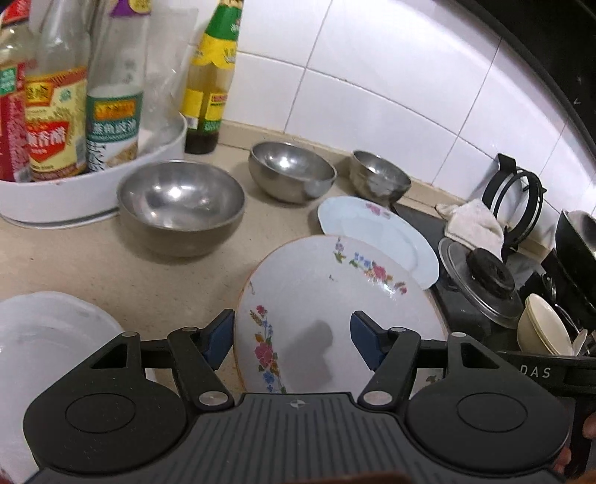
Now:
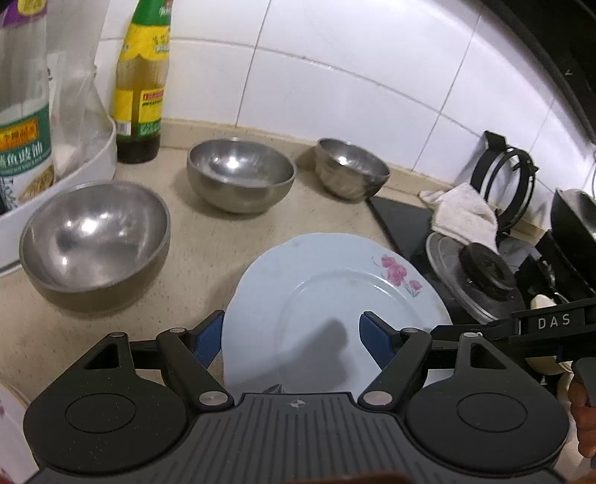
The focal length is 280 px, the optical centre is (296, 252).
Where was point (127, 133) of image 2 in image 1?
[194, 127]
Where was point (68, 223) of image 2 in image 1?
[157, 187]
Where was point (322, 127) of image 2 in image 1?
[356, 141]
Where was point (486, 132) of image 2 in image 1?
[499, 155]
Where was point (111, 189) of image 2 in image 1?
[197, 166]
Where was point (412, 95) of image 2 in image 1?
[435, 118]
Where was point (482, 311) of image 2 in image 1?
[485, 305]
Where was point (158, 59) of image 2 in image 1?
[226, 68]
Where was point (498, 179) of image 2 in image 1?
[509, 198]
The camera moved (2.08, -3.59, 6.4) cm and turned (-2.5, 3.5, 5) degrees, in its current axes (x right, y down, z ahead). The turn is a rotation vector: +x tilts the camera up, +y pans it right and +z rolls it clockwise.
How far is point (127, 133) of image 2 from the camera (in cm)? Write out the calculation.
Match in image 1: (194, 127)
Lens distortion: too large to triangulate
Estimated depth: about 27.2 cm
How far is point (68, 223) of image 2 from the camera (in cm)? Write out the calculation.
Match in image 1: (157, 187)
Lens distortion: too large to triangulate
Estimated depth: about 15.7 cm
